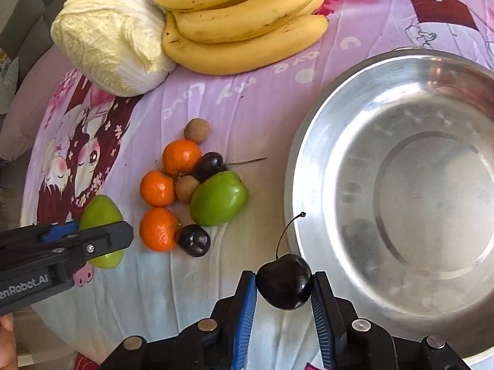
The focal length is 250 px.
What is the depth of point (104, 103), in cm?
28.6
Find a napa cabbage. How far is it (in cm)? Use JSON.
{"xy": [109, 36], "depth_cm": 14.1}
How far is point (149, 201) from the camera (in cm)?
20.2
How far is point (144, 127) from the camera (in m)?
0.249
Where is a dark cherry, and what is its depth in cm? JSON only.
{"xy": [284, 281], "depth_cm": 11.5}
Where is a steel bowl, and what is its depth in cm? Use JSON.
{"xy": [430, 194], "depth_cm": 16.3}
